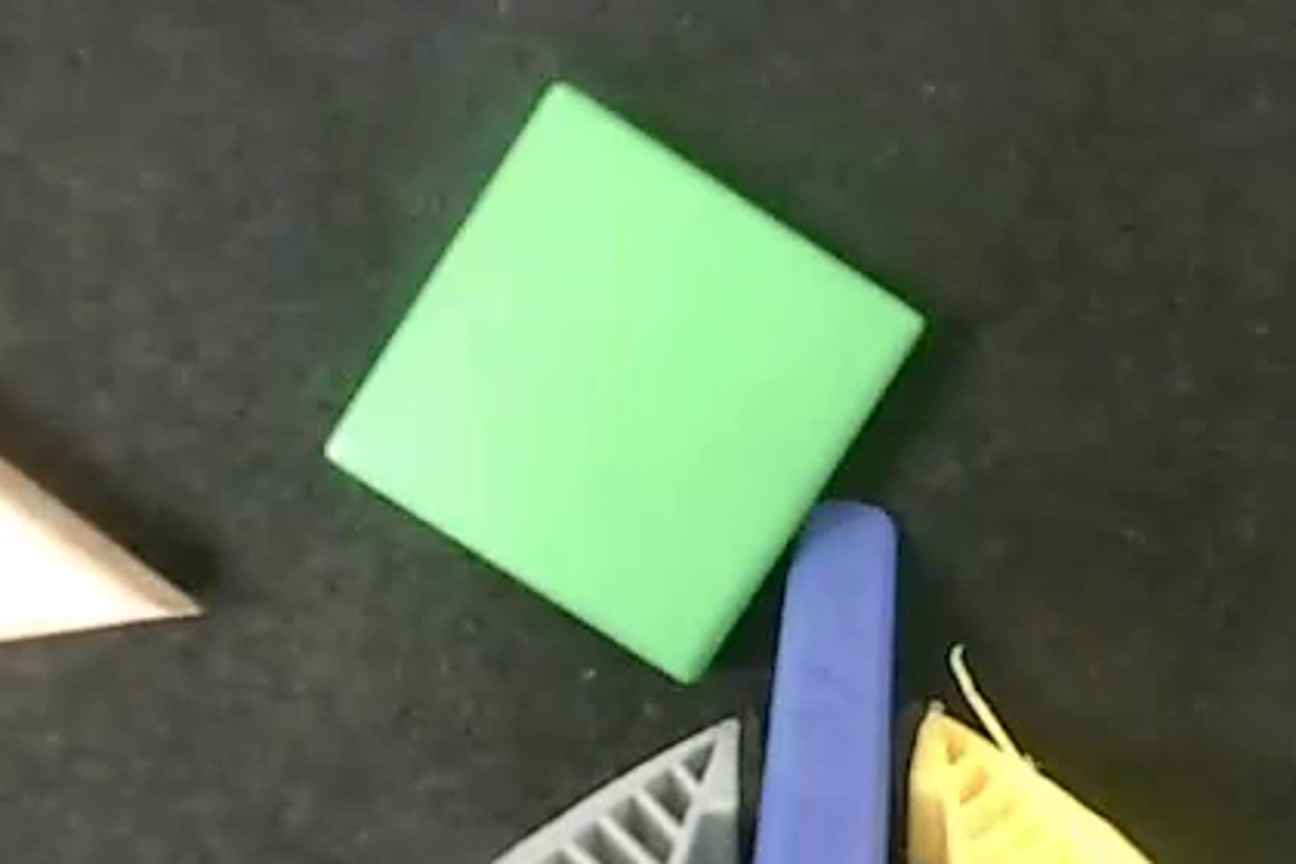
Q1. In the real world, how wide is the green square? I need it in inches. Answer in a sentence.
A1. To grasp the green square, the gripper must open about 1.3 inches.

